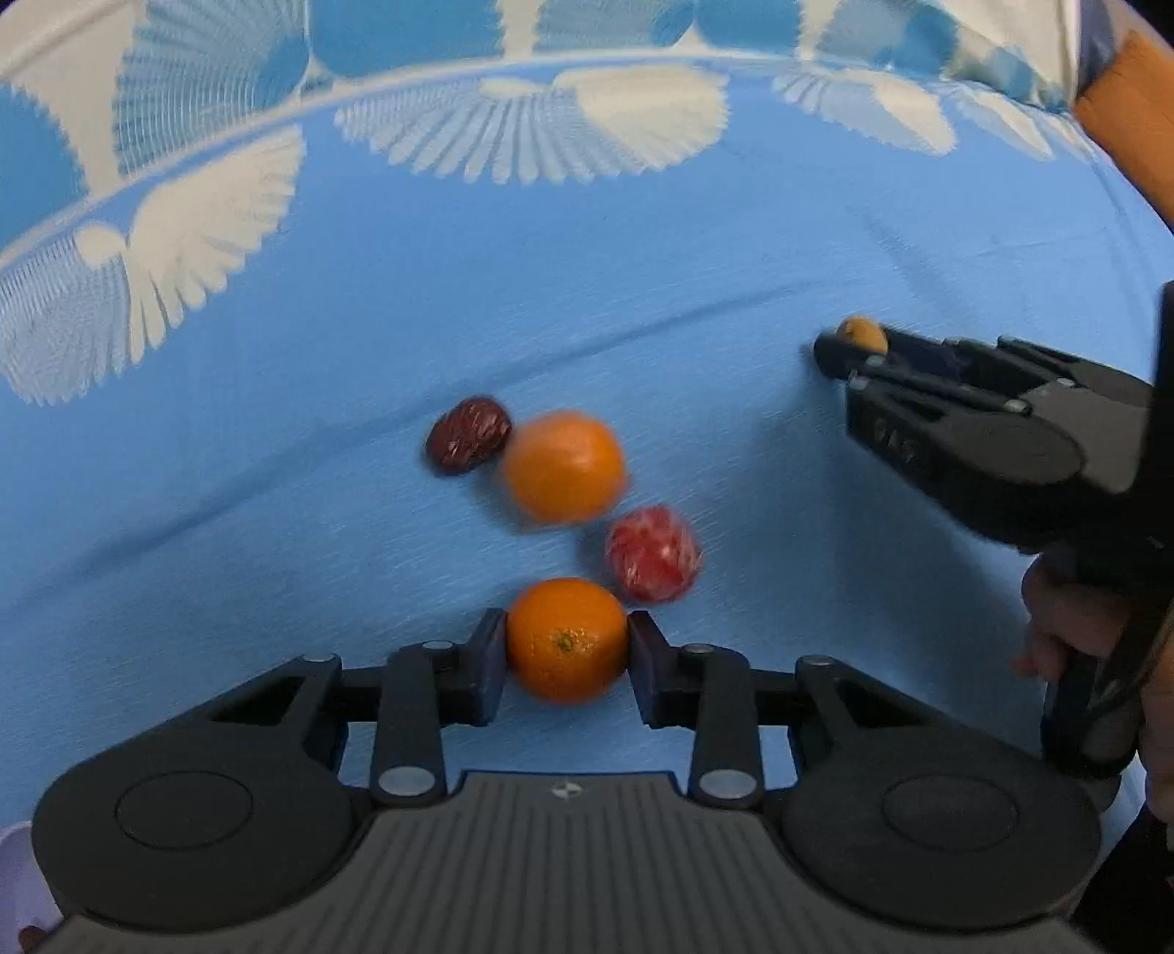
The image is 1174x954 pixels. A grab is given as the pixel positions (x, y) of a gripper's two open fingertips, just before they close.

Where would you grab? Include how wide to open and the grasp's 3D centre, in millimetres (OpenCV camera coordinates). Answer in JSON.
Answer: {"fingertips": [[485, 551], [632, 423]], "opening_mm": 67, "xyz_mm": [-3, -2, 177]}

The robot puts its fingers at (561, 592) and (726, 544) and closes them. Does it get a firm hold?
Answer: Yes

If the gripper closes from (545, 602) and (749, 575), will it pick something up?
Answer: Yes

